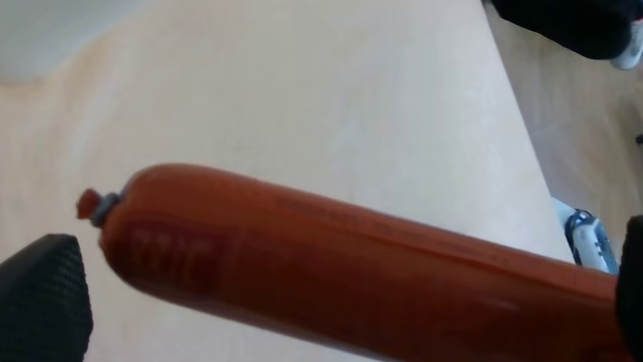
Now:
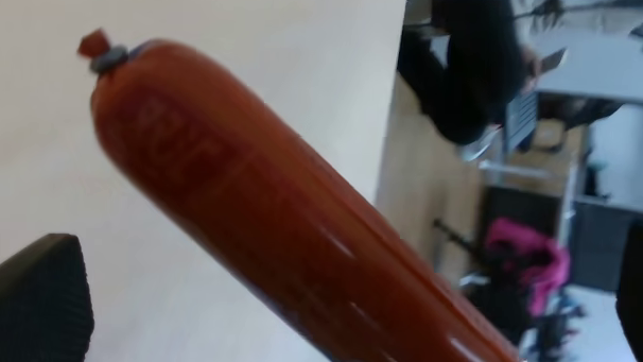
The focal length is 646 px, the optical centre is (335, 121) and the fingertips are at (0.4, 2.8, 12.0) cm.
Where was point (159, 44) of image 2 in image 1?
[137, 176]
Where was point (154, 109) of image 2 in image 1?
[141, 239]
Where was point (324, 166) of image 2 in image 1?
[340, 210]
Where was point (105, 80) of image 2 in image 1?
[101, 230]
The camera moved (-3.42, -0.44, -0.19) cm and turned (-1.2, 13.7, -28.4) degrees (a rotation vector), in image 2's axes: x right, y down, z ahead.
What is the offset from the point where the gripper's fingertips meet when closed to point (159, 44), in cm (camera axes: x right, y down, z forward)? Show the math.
Same point in image 1: (137, 176)
Lens distortion: small
With the camera's turn undone = (137, 176) rotated by (1.2, -13.7, 28.4) degrees = (-42, 16)
Disparity in x = -42 - 159 = -201 px
Pixels from centre = -42 - 335 = -377 px
Depth = (focal length × move right - pixels from centre × move ahead) / disparity = (646 × (-3.42) - (-377) × (-0.19)) / (-201) = (-2209.32 - 71.63) / (-201) = -2280.95 / (-201) = 11.3 cm
Right of the camera = (x - centre x) × depth / focal length = (159 - 335) × 11.3 / 646 = -3.1 cm
Down from the camera = (y - centre y) × depth / focal length = (44 - 121) × 11.3 / 646 = -1.3 cm
Offset = (right, down, depth) - fingertips = (-3.1, -1.3, 11.3) - (0.4, 2.8, 12.0) = (-3.5, -4.1, -0.7) cm
If I closed now, would that point be between the fingertips? no
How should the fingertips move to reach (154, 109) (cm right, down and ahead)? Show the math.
Same point in image 1: (141, 239)
Lens distortion: small
With the camera's turn undone = (141, 239) rotated by (1.2, -13.7, 28.4) degrees = (-72, 79)
Disparity in x = -72 - 154 = -226 px
Pixels from centre = -72 - 335 = -407 px
Depth = (focal length × move right - pixels from centre × move ahead) / disparity = (646 × (-3.42) - (-407) × (-0.19)) / (-226) = (-2209.32 - 77.33) / (-226) = -2286.65 / (-226) = 10.1 cm
Right of the camera = (x - centre x) × depth / focal length = (154 - 335) × 10.1 / 646 = -2.8 cm
Down from the camera = (y - centre y) × depth / focal length = (109 - 121) × 10.1 / 646 = -0.2 cm
Offset = (right, down, depth) - fingertips = (-2.8, -0.2, 10.1) - (0.4, 2.8, 12.0) = (-3.2, -3.0, -1.9) cm
If I closed now, would that point be between the fingertips? no
